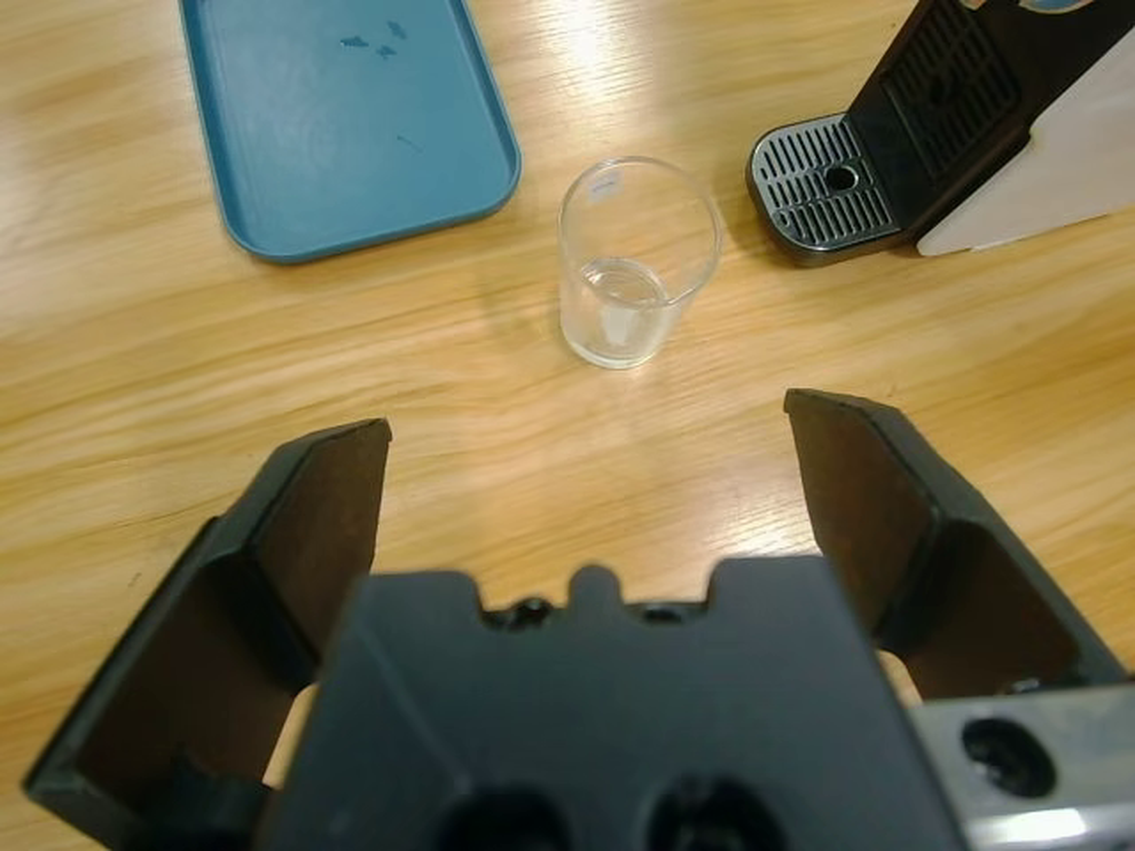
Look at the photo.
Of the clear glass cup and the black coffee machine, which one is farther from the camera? clear glass cup
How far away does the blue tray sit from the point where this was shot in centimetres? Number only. 31.3
